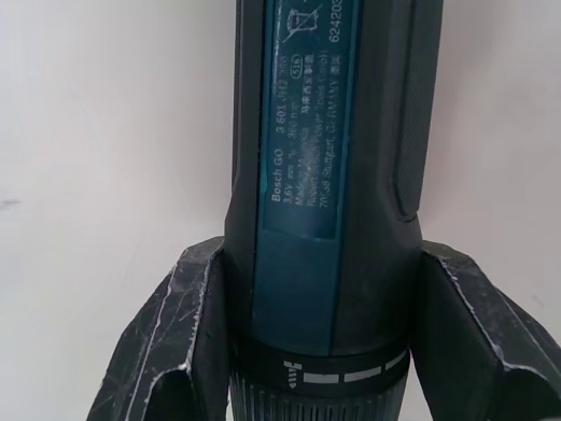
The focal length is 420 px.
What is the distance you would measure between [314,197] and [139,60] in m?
0.05

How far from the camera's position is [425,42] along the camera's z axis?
6.7 cm

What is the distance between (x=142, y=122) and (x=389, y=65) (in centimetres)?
5.9

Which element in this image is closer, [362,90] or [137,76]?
[362,90]

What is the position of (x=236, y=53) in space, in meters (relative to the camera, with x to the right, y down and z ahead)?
(-0.008, -0.027, 0.071)

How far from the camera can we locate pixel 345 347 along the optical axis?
0.07 meters

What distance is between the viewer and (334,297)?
72mm

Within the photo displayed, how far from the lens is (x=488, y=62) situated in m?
0.08

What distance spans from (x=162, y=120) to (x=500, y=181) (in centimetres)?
7.5

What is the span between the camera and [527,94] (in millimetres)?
82

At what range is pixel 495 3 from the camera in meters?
0.08

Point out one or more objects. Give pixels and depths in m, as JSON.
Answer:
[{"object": "barrel", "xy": [328, 139], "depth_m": 0.065}]

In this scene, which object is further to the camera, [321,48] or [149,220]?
[149,220]

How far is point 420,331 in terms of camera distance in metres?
0.08

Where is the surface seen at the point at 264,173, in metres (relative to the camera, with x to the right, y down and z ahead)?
(-0.003, -0.006, 0.069)

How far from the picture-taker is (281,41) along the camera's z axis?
0.06 meters
